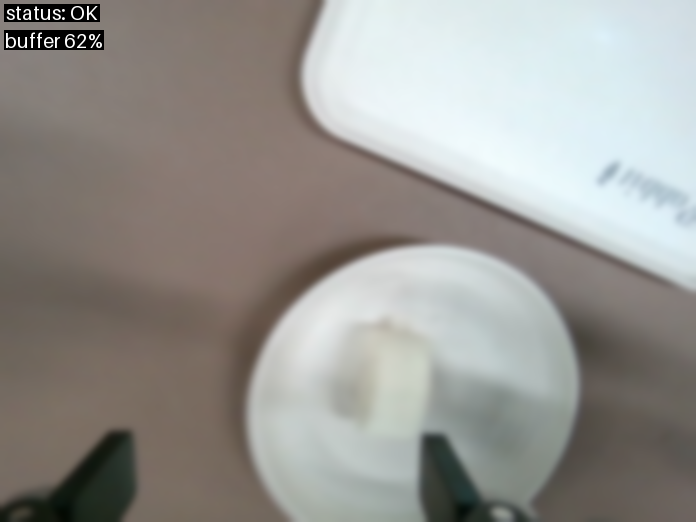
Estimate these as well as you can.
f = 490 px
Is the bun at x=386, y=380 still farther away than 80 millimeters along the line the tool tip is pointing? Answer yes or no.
Yes.
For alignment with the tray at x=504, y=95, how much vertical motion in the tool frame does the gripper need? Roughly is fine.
154 millimeters up.
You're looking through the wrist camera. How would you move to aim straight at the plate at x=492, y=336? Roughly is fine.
125 millimeters to the right, then 14 millimeters up.
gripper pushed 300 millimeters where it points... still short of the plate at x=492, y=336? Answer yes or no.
No.
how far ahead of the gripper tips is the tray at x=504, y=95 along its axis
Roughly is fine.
122 millimeters.
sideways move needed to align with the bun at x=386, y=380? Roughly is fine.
55 millimeters to the right.
